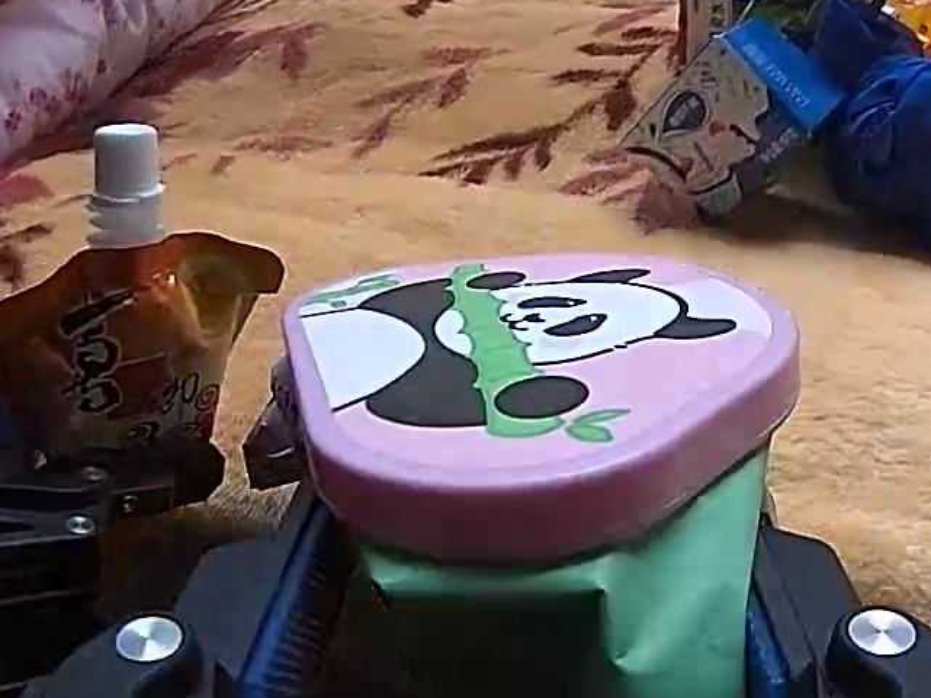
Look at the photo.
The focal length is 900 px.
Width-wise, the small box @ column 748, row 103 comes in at 71 mm.
